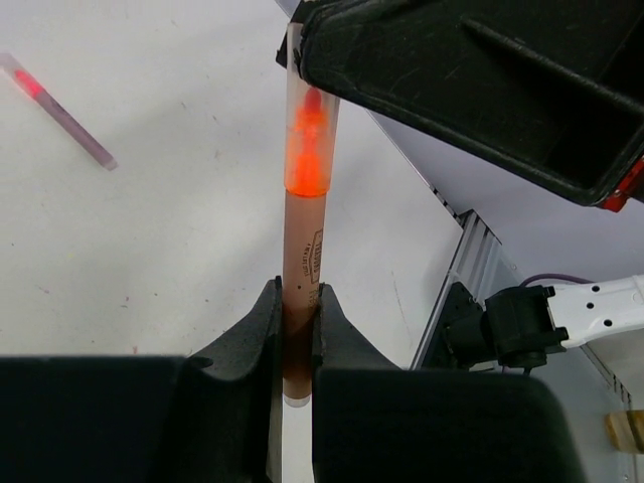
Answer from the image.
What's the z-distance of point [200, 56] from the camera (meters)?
around 0.467 meters
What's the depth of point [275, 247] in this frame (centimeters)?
around 42.9 centimeters
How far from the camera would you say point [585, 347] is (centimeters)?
around 82.3 centimeters
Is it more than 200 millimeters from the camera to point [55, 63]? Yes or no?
yes
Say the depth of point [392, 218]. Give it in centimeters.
around 57.8 centimeters
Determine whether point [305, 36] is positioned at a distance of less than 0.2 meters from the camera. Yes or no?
yes
